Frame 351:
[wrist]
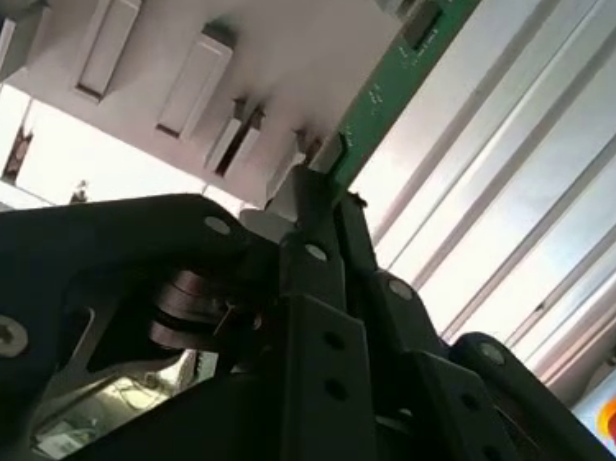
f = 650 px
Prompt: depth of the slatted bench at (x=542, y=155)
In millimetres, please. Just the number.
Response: 358

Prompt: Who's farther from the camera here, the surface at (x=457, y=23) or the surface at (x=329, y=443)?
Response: surface at (x=457, y=23)

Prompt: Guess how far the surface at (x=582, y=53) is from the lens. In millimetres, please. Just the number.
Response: 332

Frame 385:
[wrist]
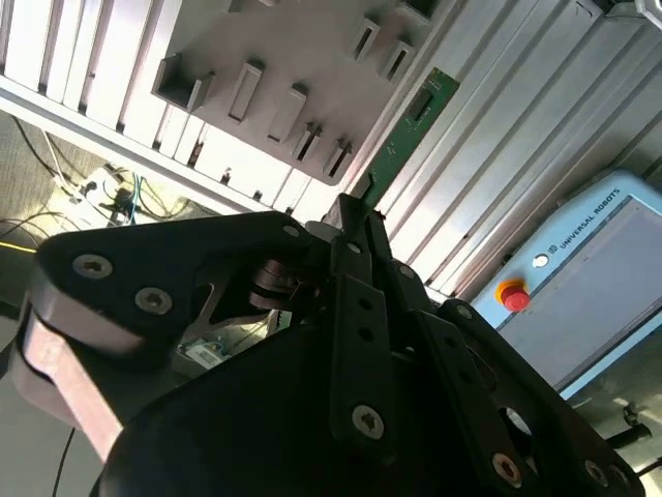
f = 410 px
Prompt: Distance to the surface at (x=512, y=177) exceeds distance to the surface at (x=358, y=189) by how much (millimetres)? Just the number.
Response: 273

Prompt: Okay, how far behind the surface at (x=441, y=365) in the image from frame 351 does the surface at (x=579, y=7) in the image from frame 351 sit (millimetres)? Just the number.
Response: 217

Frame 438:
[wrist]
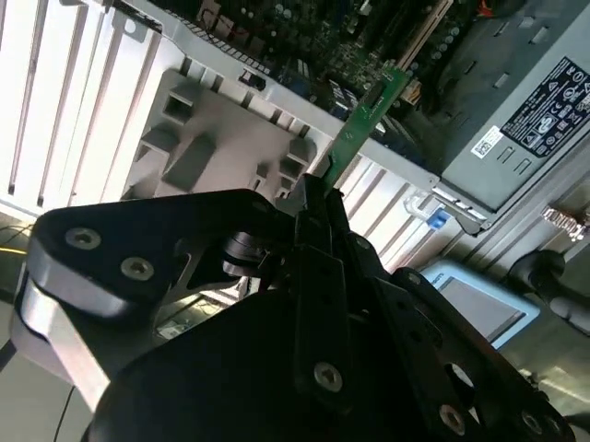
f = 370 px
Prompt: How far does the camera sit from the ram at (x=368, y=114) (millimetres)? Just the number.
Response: 163

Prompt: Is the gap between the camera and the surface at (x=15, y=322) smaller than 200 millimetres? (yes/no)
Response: Yes.

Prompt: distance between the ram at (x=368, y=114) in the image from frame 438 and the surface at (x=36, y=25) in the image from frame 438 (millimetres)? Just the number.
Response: 434

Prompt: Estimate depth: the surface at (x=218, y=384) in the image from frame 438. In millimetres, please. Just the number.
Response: 63

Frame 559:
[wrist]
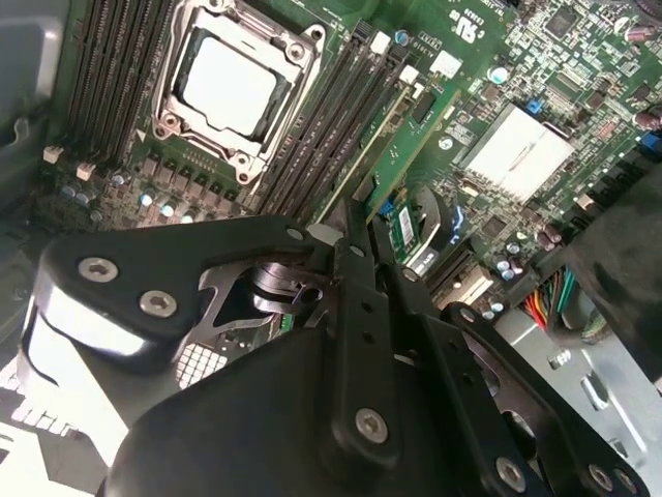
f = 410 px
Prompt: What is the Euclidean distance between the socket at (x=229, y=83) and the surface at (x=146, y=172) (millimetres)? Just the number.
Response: 80

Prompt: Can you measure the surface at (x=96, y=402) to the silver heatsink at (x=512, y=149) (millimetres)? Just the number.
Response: 225

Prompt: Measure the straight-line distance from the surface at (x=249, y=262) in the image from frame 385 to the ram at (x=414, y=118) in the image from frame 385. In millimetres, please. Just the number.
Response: 99

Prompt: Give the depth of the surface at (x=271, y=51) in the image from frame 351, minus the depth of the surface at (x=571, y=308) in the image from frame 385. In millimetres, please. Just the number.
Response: -179

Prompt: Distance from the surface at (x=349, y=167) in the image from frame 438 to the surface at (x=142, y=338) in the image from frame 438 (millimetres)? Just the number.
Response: 434

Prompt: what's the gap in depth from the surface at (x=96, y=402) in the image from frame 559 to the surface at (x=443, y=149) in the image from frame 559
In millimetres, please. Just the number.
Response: 172

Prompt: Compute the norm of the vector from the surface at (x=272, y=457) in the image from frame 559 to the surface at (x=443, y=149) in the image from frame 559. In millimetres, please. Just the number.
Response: 213

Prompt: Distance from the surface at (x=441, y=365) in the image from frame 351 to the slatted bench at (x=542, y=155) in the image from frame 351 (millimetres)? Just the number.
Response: 282

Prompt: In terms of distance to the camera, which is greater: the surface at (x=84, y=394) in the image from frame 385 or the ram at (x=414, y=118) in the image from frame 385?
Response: ram at (x=414, y=118) in the image from frame 385

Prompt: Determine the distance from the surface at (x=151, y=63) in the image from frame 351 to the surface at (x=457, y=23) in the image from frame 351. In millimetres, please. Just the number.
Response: 195

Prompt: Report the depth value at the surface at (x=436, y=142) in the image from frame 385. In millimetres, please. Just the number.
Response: 430

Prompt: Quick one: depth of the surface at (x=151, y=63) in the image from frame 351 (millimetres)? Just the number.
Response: 320

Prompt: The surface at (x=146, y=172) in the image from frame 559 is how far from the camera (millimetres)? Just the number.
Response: 253

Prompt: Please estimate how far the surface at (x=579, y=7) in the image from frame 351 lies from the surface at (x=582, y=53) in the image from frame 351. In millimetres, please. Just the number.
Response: 23

